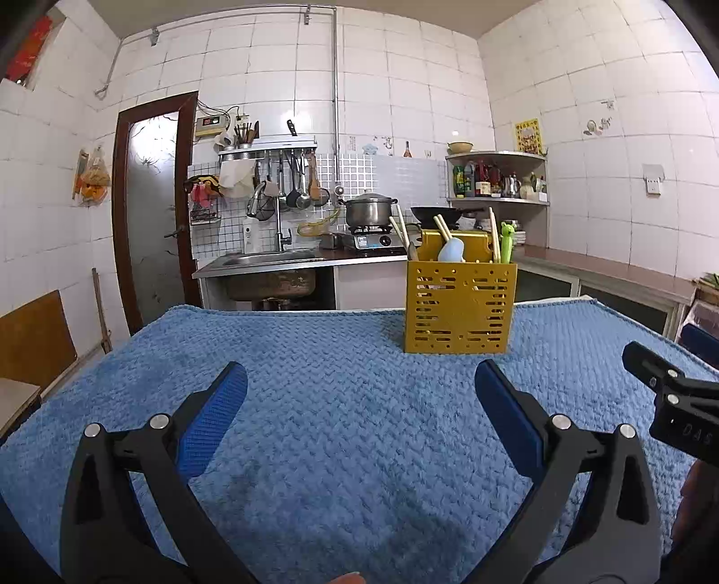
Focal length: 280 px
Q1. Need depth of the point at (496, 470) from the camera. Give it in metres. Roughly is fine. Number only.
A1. 0.17

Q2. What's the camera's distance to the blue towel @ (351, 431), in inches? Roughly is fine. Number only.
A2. 9

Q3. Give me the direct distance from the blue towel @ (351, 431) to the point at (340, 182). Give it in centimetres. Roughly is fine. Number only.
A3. 164

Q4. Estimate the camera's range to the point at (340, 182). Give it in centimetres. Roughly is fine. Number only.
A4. 166

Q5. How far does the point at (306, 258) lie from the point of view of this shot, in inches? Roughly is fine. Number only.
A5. 52

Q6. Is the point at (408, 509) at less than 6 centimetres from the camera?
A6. no

